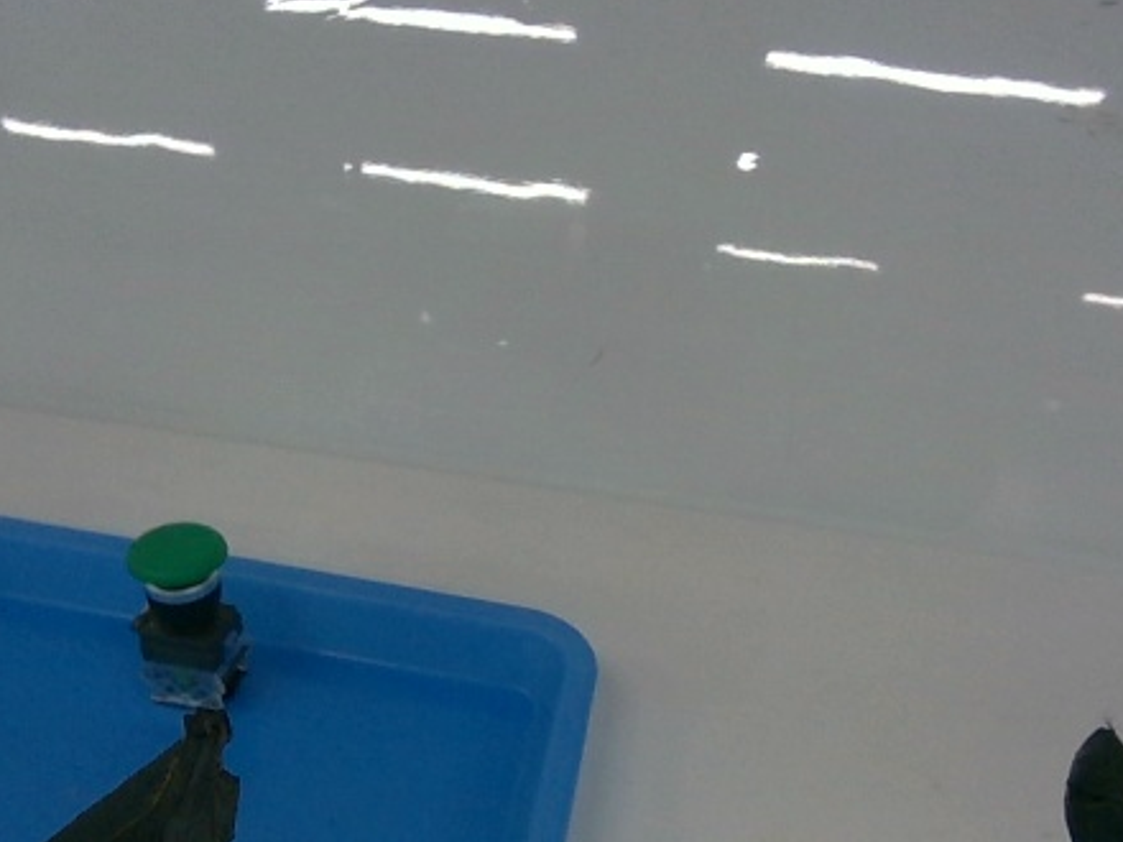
If the picture stays fixed, which way must the frame move to put the green button @ (174,554) in the centre, left or right? Format: JSON
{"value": "left"}

Sweeping sideways from the photo's centre, which direction gets you to the green button @ (174,554) before you hit the edge, left or right? Format: JSON
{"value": "left"}

